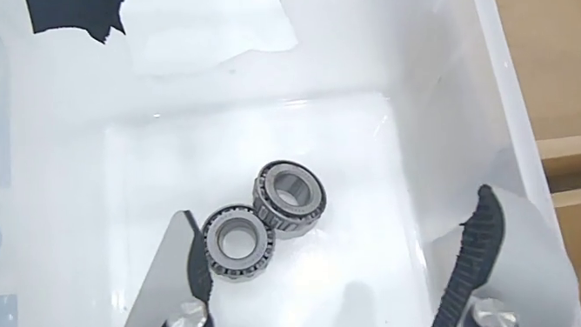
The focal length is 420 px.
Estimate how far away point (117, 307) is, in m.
0.213
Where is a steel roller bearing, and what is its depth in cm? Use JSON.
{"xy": [288, 192], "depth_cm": 22.4}
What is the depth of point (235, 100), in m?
0.241
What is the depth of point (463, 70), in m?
0.173
